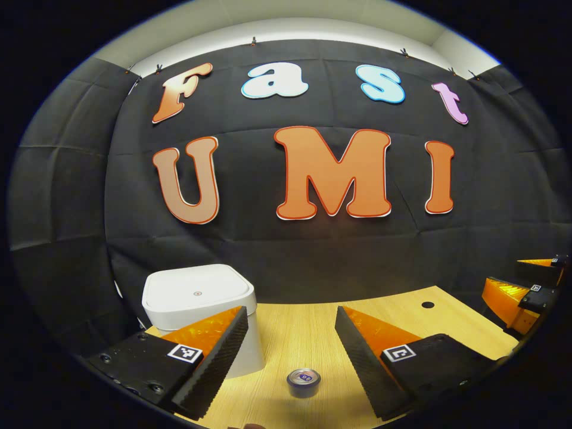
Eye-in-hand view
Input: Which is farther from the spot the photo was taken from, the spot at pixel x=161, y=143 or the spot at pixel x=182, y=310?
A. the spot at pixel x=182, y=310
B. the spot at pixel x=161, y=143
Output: B. the spot at pixel x=161, y=143
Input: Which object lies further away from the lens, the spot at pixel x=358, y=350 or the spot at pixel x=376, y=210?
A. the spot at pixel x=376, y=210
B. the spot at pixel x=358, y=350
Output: A. the spot at pixel x=376, y=210
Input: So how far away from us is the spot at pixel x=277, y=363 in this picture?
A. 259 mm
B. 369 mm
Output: B. 369 mm
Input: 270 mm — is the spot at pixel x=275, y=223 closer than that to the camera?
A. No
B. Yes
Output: A. No
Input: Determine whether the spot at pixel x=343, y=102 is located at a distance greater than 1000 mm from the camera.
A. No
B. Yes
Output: A. No
